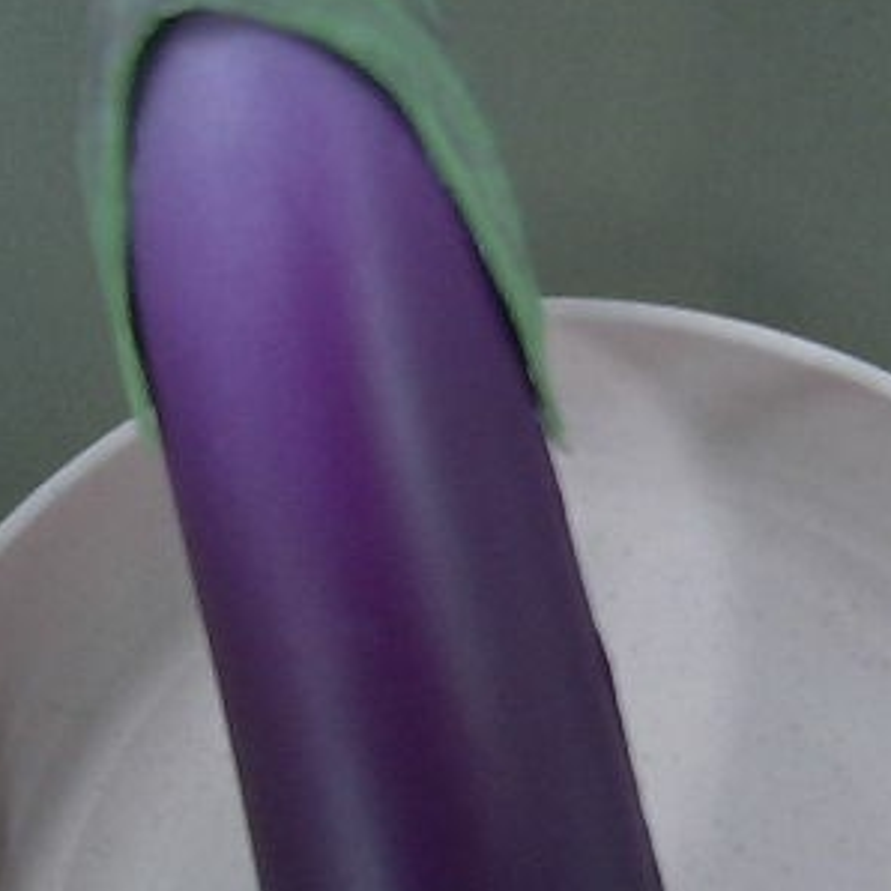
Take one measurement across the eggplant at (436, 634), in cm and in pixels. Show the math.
Physical size ≈ 3.5 cm
Edge pixels: (218, 678), (587, 605)
Size in the image = √((587 − 218)² + (678 − 605)²) = 376 px
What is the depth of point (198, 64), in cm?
12.3
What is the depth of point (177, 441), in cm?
12.1
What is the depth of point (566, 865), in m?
0.120
